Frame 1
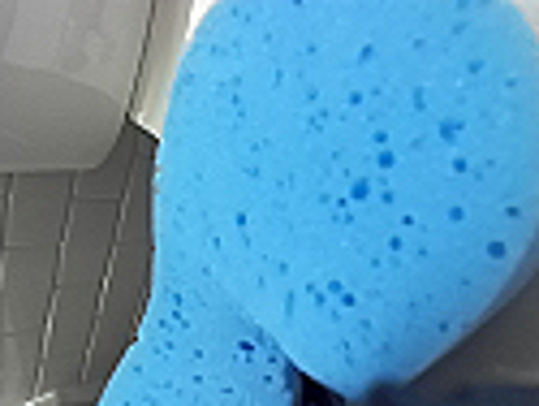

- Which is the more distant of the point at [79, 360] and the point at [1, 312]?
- the point at [79, 360]
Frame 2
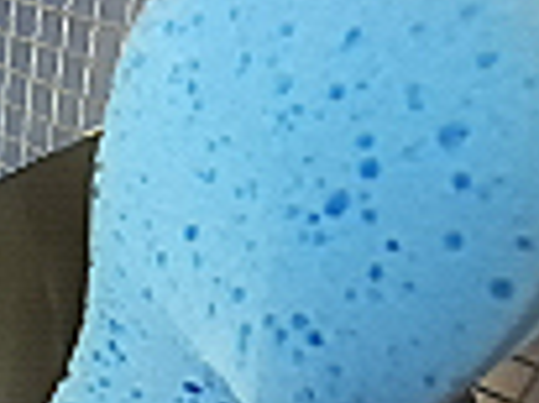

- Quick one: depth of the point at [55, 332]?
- 14.9 in
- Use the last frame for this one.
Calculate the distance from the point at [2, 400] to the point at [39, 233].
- 7.4 in
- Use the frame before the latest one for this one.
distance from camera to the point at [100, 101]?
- 13.5 in
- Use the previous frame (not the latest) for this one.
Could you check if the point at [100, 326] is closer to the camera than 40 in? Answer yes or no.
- yes
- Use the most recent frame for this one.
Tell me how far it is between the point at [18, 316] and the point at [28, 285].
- 1.5 in
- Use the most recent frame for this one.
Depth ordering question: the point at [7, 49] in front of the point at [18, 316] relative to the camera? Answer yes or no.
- no
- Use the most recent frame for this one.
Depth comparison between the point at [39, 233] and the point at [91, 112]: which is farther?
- the point at [91, 112]
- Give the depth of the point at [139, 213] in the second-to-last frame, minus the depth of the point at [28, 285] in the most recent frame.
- 9.7 in
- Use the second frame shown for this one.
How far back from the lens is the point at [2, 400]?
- 16.6 in
